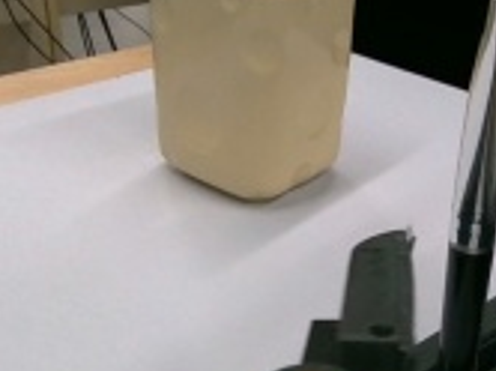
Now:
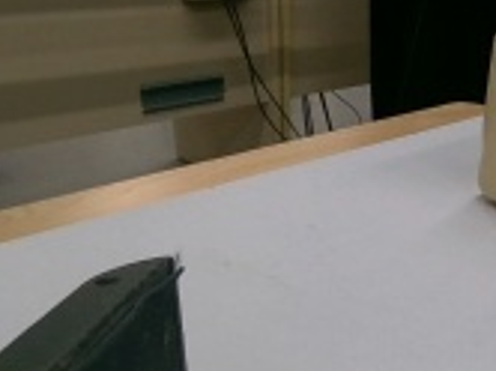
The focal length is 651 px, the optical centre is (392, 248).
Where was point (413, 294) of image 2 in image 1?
[16, 316]
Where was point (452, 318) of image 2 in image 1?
[58, 349]
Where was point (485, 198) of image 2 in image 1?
[170, 168]
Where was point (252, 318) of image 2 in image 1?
out of view
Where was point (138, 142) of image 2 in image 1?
out of view
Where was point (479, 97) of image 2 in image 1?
hidden
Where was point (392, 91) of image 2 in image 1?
hidden
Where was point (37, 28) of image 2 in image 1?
out of view
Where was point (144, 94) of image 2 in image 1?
out of view
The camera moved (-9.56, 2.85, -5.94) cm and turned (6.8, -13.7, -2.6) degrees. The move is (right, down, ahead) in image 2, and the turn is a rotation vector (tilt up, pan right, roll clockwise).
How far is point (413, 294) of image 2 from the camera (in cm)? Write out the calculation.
Match in image 1: (16, 316)
Lens distortion: small
Corrected for the turn = (16, 316) rotated by (-6.8, 13.7, 2.6) degrees = (193, 372)
Shift in x = 193 - 413 = -220 px
Pixels from centre = 193 - 392 = -199 px
Depth = (focal length * move right - pixels from centre * move ahead) / shift = (651 * (-9.56) - (-199) * (-5.94)) / (-220) = (-6223.56 - 1182.06) / (-220) = -7405.62 / (-220) = 33.7 cm
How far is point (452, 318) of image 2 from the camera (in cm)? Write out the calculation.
Match in image 1: (58, 349)
Lens distortion: small
Corrected for the turn = (58, 349) rotated by (-6.8, 13.7, 2.6) degrees = (226, 407)
Shift in x = 226 - 452 = -226 px
Pixels from centre = 226 - 392 = -166 px
Depth = (focal length * move right - pixels from centre * move ahead) / shift = (651 * (-9.56) - (-166) * (-5.94)) / (-226) = (-6223.56 - 986.04) / (-226) = -7209.6 / (-226) = 31.9 cm
